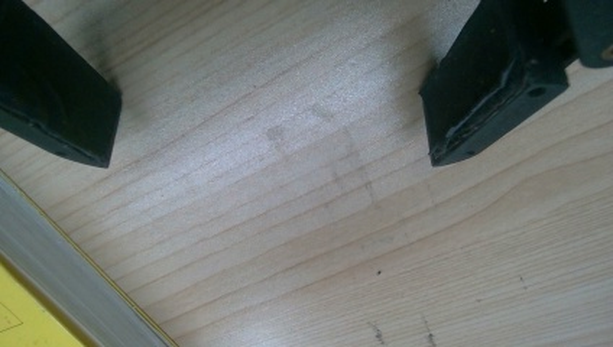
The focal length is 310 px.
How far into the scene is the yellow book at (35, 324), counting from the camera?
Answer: 10.5 cm
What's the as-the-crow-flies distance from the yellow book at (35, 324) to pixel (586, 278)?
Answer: 20.9 cm
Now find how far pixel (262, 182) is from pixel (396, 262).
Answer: 6.2 cm
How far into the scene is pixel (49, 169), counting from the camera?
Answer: 10.8 cm
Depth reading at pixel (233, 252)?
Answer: 12.2 cm
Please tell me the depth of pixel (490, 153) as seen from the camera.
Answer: 10.7 cm
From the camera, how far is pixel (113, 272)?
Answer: 12.6 cm
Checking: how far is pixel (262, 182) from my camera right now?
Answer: 11.0 cm
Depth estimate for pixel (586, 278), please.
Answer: 12.9 cm
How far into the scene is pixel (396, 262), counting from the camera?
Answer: 12.5 cm
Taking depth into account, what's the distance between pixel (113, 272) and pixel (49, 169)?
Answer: 4.6 cm
